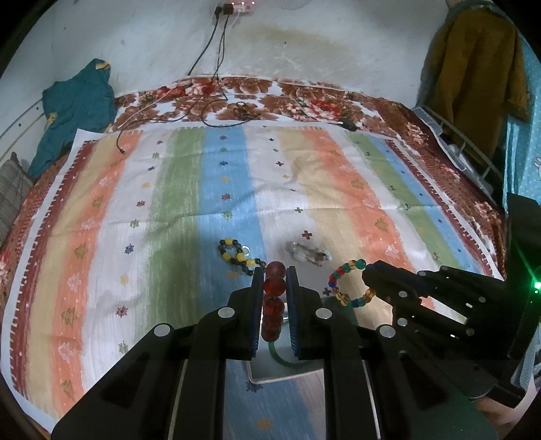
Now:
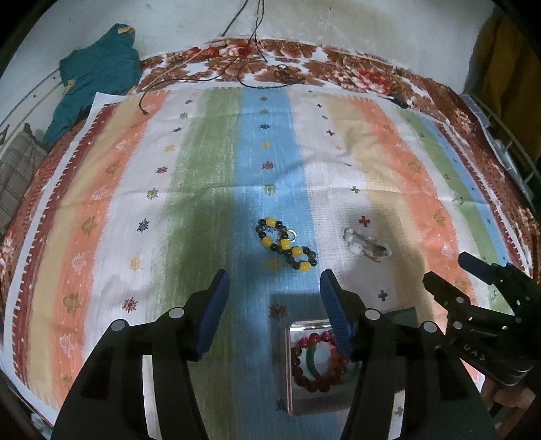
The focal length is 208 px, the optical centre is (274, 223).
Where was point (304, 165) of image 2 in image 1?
[255, 193]
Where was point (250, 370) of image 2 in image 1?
hidden
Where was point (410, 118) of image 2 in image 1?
[358, 139]
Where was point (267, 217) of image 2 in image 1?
[226, 237]
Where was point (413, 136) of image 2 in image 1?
[359, 156]
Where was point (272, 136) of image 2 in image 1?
[229, 172]
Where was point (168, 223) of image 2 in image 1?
[149, 246]
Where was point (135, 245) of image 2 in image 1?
[123, 265]
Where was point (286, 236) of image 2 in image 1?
[240, 251]
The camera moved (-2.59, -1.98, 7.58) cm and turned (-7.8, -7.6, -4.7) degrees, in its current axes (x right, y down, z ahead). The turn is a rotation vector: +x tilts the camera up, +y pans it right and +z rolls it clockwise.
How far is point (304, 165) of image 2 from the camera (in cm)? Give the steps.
Same point in image 1: (255, 193)
Lens distortion: small
Corrected for the turn = (255, 193) rotated by (7.8, 7.6, 4.7) degrees = (286, 163)
Parallax in x = 286 - 304 = -18 px
Pixels from centre = 286 - 274 = 12 px
Depth = (focal length * move right - pixels from centre * move ahead) / parallax = (208 * (-2.59) - 12 * 7.58) / (-18) = (-538.72 - 90.96) / (-18) = -629.68 / (-18) = 35.0 cm
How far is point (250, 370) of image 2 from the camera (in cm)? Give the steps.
Same point in image 1: hidden, so can't triangulate
Depth ≈ 18.7 cm
